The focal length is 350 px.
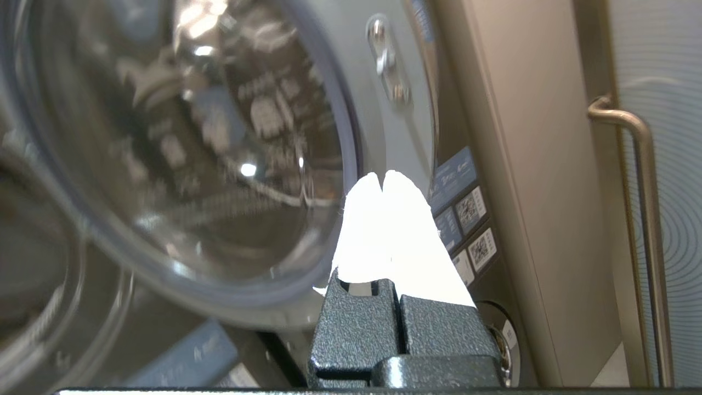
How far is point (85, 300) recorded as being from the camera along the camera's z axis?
539 mm

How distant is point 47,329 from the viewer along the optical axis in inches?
20.51

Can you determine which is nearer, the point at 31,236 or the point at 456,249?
the point at 31,236

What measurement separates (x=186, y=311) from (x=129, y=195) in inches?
9.56

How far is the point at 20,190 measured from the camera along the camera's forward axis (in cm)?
48.8

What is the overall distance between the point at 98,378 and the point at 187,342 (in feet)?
0.427

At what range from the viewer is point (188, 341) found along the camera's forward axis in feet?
2.013

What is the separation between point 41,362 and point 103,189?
29.3 centimetres

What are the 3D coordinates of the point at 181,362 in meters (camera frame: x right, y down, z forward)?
(-0.291, 0.287, 0.610)

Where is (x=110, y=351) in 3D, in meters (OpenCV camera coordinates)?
(-0.376, 0.244, 0.553)

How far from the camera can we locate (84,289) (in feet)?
1.758

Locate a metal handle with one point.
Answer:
(631, 127)

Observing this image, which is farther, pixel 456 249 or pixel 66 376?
pixel 456 249

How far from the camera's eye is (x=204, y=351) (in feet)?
2.068

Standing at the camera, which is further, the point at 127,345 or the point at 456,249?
the point at 456,249

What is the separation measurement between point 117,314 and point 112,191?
8.69 inches

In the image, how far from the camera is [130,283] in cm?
56.1

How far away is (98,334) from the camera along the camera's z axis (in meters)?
0.547
